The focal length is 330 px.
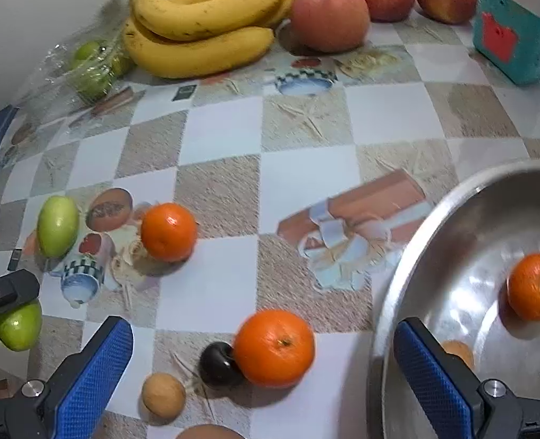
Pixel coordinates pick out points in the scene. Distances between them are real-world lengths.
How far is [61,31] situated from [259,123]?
400 millimetres

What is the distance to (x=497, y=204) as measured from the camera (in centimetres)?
15.5

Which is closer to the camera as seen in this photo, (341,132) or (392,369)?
(392,369)

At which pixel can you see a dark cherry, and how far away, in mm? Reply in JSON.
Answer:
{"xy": [219, 364], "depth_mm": 156}

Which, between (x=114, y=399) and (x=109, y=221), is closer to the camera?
(x=114, y=399)

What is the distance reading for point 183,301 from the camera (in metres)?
0.197

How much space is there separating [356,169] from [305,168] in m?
0.035

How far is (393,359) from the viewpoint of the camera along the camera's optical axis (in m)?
0.129

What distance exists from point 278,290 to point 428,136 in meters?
0.148

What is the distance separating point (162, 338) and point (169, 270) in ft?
0.151

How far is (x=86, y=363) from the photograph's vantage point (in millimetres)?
76

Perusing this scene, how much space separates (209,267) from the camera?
0.666 ft

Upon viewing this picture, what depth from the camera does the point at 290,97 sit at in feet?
0.823

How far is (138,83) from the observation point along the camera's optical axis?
1.091ft

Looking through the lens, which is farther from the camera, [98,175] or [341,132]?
[98,175]

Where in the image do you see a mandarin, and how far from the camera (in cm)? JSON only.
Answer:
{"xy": [274, 348], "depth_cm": 13.9}

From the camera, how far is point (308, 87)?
25.1cm

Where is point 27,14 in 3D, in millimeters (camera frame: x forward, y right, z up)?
(326, -375, 327)

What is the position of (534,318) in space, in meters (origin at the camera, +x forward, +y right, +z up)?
(0.123, 0.140, -0.051)

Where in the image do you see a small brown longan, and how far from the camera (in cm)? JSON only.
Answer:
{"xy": [163, 396], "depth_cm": 14.9}

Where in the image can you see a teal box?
(523,28)
